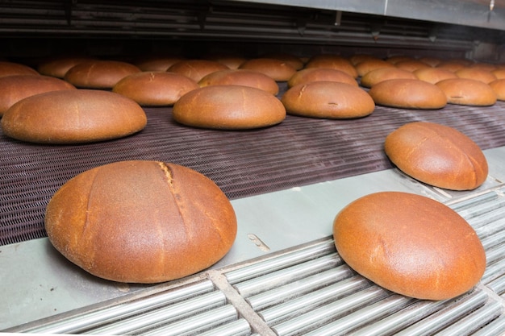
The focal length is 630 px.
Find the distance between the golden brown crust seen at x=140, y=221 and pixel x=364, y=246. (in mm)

about 271 millimeters

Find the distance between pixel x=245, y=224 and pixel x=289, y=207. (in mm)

about 85 millimeters

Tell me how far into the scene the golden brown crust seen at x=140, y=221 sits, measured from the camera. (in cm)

about 71.6 centimeters

